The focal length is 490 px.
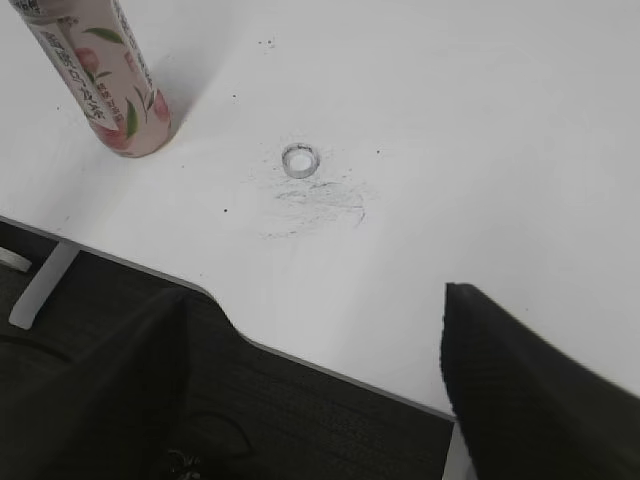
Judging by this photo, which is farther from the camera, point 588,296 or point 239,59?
point 239,59

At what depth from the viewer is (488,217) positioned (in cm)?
37.9

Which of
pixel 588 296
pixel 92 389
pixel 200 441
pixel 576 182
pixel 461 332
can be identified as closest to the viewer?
pixel 92 389

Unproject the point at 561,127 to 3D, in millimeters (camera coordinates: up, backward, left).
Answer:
(80, -419, -203)

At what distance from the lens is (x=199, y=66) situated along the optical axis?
1.559 feet

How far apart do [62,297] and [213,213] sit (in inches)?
41.67

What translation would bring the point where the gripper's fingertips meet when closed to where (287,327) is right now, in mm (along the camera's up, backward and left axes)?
(-49, -222, 23)

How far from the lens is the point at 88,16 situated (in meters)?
0.316

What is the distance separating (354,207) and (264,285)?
0.094 metres

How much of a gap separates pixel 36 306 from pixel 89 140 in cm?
99.1

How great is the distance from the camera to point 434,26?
489 mm

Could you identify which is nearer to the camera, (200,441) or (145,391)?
(145,391)

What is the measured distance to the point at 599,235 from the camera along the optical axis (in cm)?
36.7

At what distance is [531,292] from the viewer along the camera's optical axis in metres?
0.348

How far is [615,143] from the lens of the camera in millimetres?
408

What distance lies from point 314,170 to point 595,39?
0.301 m

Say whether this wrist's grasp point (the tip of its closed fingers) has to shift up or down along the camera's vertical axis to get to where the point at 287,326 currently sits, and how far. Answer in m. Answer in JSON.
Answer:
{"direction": "down", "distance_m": 0.048}

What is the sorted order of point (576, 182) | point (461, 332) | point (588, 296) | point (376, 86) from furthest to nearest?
point (376, 86) > point (576, 182) > point (588, 296) > point (461, 332)

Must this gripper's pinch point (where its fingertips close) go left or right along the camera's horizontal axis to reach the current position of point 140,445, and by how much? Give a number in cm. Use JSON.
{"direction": "left", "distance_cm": 3.2}

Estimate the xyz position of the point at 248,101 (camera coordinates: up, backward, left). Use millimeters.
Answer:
(110, -451, 68)

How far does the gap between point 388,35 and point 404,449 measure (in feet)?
2.866

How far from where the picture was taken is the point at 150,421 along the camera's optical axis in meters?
0.096

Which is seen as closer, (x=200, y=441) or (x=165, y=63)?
(x=165, y=63)

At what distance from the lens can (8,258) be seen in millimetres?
1249

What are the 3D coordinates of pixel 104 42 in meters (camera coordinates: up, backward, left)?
(0.121, -0.334, 0.147)

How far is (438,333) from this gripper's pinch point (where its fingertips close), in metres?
0.236

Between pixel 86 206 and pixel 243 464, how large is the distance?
2.729ft
